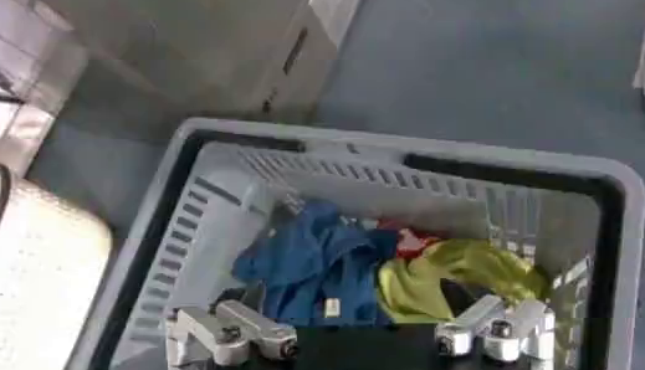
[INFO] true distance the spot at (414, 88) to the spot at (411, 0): 0.12 m
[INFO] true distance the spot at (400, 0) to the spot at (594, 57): 0.21 m
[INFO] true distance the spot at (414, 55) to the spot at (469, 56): 0.06 m
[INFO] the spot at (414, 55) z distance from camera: 0.43 m
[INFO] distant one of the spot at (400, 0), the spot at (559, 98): The spot at (400, 0)
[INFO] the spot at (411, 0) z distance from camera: 0.45 m
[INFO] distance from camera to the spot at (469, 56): 0.40 m
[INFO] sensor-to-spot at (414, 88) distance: 0.41 m
